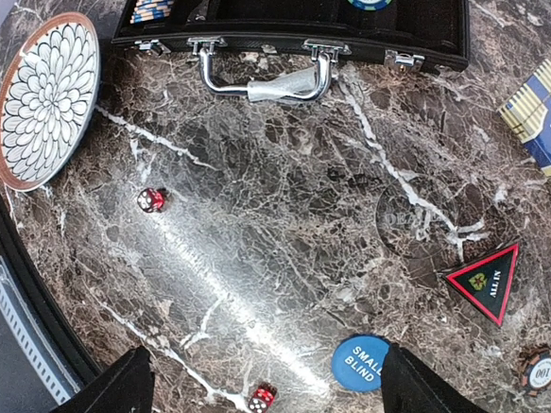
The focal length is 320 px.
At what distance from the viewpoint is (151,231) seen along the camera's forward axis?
265 mm

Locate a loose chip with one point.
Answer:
(540,369)

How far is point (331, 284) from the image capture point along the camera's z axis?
0.228 m

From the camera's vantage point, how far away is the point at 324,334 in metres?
0.228

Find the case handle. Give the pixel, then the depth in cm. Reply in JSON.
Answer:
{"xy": [267, 86], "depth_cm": 23.0}

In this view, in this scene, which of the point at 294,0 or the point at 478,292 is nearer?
the point at 478,292

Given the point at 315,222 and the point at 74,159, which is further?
the point at 74,159

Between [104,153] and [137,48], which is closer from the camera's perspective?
[137,48]

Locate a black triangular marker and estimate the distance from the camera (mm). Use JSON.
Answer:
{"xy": [488, 278], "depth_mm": 191}

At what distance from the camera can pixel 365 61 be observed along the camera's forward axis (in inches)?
8.66

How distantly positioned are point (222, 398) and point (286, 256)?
14.1 cm

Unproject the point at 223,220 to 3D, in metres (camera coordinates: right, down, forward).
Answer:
(-0.040, 0.011, 0.249)

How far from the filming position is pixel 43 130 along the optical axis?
0.297 meters

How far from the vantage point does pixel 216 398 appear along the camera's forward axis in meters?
0.247

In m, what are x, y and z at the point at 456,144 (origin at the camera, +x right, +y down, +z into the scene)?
(0.131, -0.045, 0.208)

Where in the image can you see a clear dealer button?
(417,218)

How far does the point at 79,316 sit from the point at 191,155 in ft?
0.697

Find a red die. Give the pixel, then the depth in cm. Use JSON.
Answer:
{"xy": [263, 397], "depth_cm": 22.6}

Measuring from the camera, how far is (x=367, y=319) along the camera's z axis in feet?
0.724

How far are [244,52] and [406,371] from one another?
9.92 inches

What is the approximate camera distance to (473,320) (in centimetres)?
20.1

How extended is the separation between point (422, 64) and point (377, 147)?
70mm

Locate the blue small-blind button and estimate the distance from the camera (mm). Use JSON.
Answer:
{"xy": [360, 363], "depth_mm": 217}
